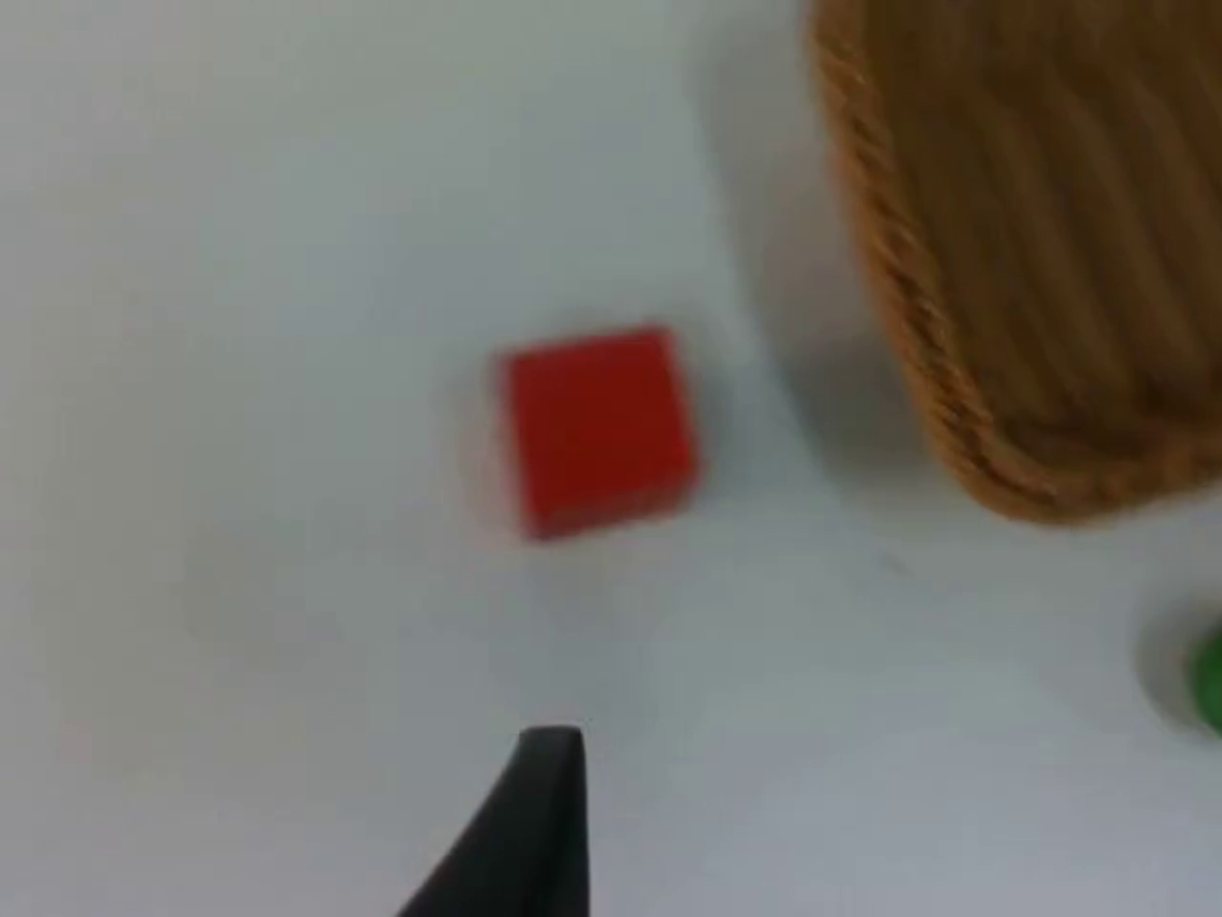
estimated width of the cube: 4.9 centimetres.
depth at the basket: 40.8 centimetres.
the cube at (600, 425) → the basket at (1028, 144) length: 19.8 centimetres.
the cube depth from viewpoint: 32.1 centimetres.
